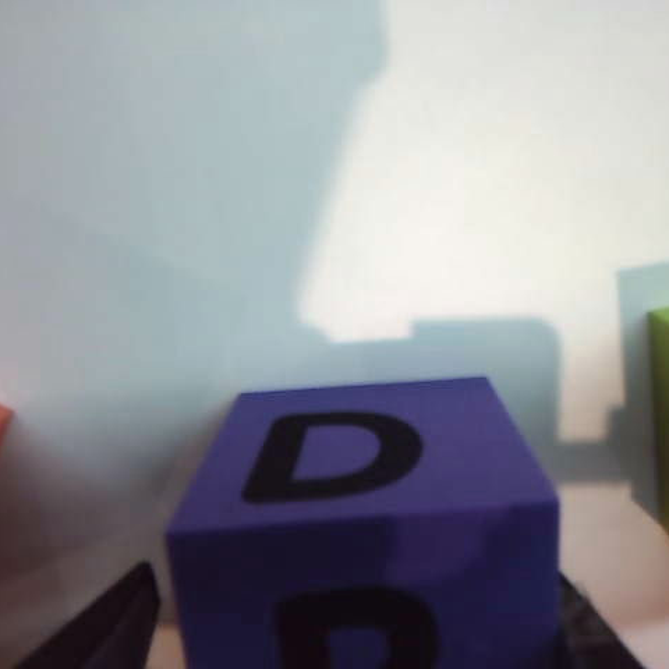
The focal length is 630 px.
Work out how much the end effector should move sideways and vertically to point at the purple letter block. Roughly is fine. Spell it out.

Right zero centimetres / up two centimetres

